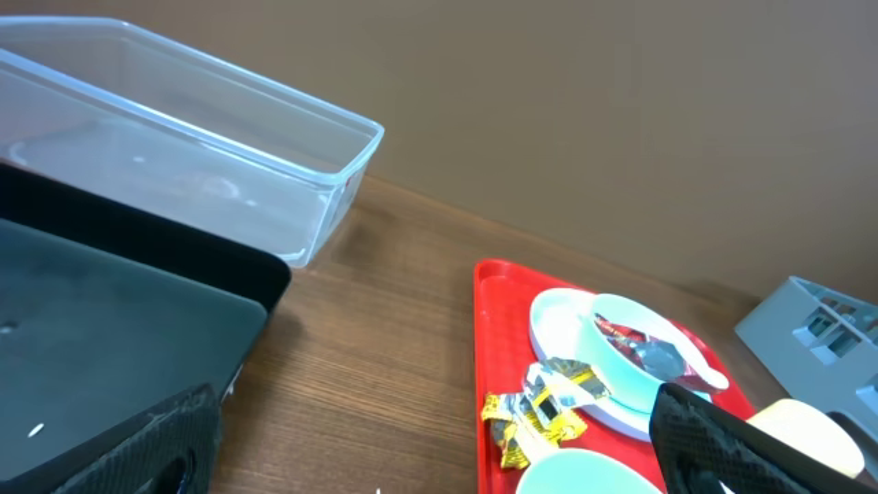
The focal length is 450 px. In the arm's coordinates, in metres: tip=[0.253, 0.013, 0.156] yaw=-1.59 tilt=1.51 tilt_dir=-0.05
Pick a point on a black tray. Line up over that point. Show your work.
Black tray: pixel (111, 330)
Going straight down, the gripper lands: below the image
Gap right in the image: about -0.151 m
Gap up in the image: about 0.144 m
Image right, in the arm's axes = (cos(yaw), sin(yaw)) = (cos(-1.59), sin(-1.59)) = (-0.019, -1.000)
Image up, in the arm's axes = (-sin(yaw), cos(yaw)) = (1.000, -0.019)
Move = gap right * image right + gap up * image up = -0.151 * (-0.019, -1.000) + 0.144 * (1.000, -0.019) = (0.147, 0.148) m
New position = tip + move = (0.253, 0.013) + (0.147, 0.148) = (0.400, 0.161) m
Distance to move = sqrt(0.147^2 + 0.148^2) = 0.209 m
Lined up to begin with (within 0.02 m)? 0.209 >= 0.02, so no
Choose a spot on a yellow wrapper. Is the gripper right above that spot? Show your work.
Yellow wrapper: pixel (541, 404)
Going straight down, the gripper lands: below the image
Gap right in the image: about 0.125 m
Gap up in the image: about 0.145 m
Image right, in the arm's axes = (cos(yaw), sin(yaw)) = (cos(-1.59), sin(-1.59)) = (-0.019, -1.000)
Image up, in the arm's axes = (-sin(yaw), cos(yaw)) = (1.000, -0.019)
Move = gap right * image right + gap up * image up = 0.125 * (-0.019, -1.000) + 0.145 * (1.000, -0.019) = (0.143, -0.128) m
New position = tip + move = (0.253, 0.013) + (0.143, -0.128) = (0.396, -0.115) m
Distance to move = sqrt(0.143^2 + (-0.128)^2) = 0.192 m
Lined up (within 0.02 m)? 0.192 >= 0.02, so no
